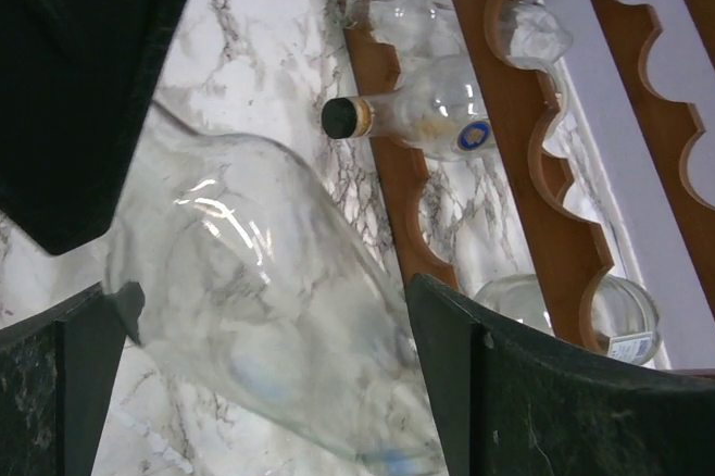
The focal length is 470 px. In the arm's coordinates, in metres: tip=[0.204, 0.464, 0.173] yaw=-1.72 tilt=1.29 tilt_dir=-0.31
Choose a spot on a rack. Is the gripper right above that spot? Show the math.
Rack: pixel (571, 257)
Where the gripper would land: (150, 342)
Gap right in the image ≈ 0.195 m
Gap up in the image ≈ 0.041 m
Image right, in the arm's axes = (cos(yaw), sin(yaw)) = (cos(-1.72), sin(-1.72)) = (-0.149, -0.989)
Image up, in the arm's axes = (-sin(yaw), cos(yaw)) = (0.989, -0.149)
Move = gap right × image right + gap up × image up = 0.195 × (-0.149, -0.989) + 0.041 × (0.989, -0.149) = (0.011, -0.199) m
New position = tip + move = (0.204, 0.464) + (0.011, -0.199) = (0.215, 0.265) m
Distance to move = √(0.011² + (-0.199)²) = 0.199 m
Lined up (within 0.02 m)? 0.199 ≥ 0.02, so no
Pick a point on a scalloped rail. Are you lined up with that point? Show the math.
Scalloped rail: pixel (712, 227)
Where the gripper would land: (150, 342)
Gap right in the image ≈ 0.391 m
Gap up in the image ≈ 0.094 m
Image right, in the arm's axes = (cos(yaw), sin(yaw)) = (cos(-1.72), sin(-1.72)) = (-0.149, -0.989)
Image up, in the arm's axes = (-sin(yaw), cos(yaw)) = (0.989, -0.149)
Move = gap right × image right + gap up × image up = 0.391 × (-0.149, -0.989) + 0.094 × (0.989, -0.149) = (0.035, -0.401) m
New position = tip + move = (0.204, 0.464) + (0.035, -0.401) = (0.239, 0.063) m
Distance to move = √(0.035² + (-0.401)²) = 0.403 m
Lined up (within 0.02 m)? 0.403 ≥ 0.02, so no
